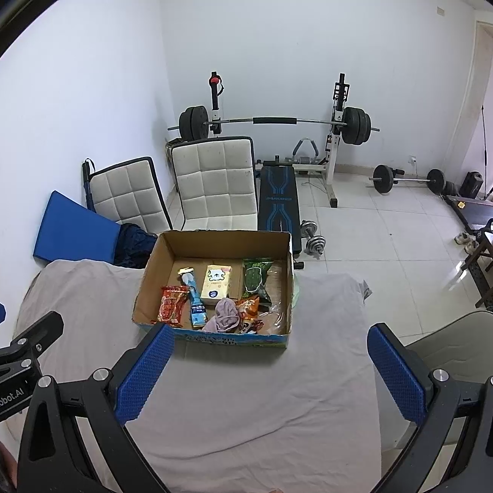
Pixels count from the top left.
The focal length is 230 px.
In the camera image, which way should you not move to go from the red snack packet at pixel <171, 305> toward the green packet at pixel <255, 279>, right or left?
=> left
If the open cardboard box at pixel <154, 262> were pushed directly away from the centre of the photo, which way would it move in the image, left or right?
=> left
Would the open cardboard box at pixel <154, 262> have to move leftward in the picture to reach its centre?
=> no
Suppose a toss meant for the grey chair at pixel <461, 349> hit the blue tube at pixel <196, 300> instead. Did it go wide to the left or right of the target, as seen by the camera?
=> left
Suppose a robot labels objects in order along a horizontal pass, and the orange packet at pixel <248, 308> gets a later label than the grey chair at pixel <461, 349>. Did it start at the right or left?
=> right
